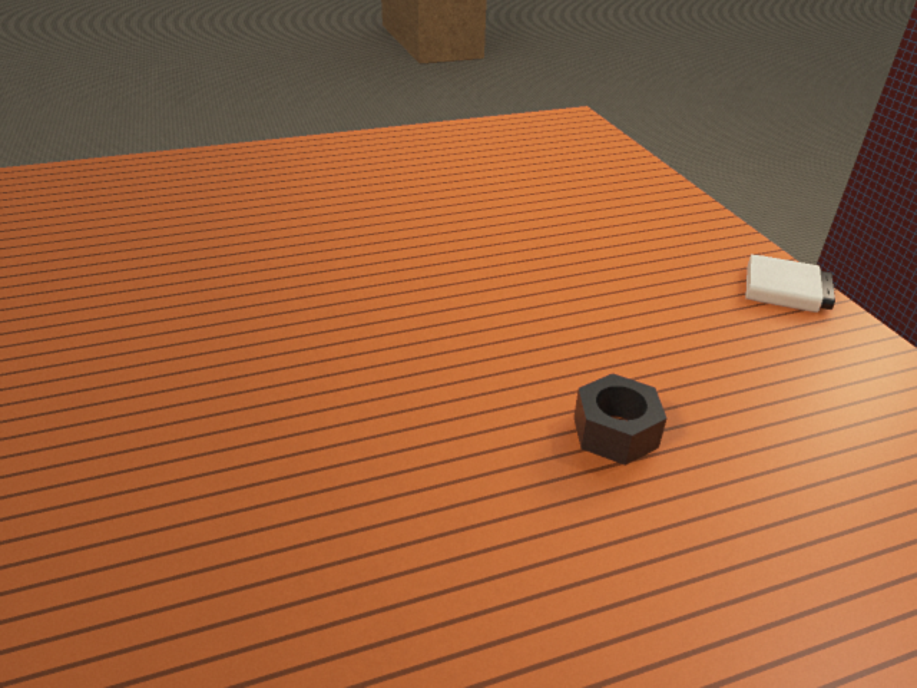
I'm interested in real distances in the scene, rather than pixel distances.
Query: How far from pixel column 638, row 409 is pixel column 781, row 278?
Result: 14.1 cm
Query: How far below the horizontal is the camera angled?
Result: 38 degrees
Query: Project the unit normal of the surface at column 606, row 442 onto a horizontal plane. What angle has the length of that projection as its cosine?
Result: 0 degrees
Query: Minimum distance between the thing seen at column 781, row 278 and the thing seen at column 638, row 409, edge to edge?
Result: 11.5 cm
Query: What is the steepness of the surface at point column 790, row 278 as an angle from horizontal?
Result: 0 degrees
